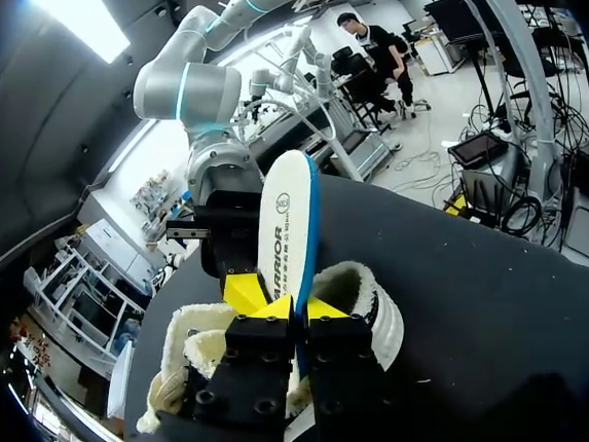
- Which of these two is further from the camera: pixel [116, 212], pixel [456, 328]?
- pixel [116, 212]
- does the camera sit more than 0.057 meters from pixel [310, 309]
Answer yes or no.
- yes
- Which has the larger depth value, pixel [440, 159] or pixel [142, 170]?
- pixel [142, 170]
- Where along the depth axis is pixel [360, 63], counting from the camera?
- 2.00 meters
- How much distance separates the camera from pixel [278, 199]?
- 0.14 meters
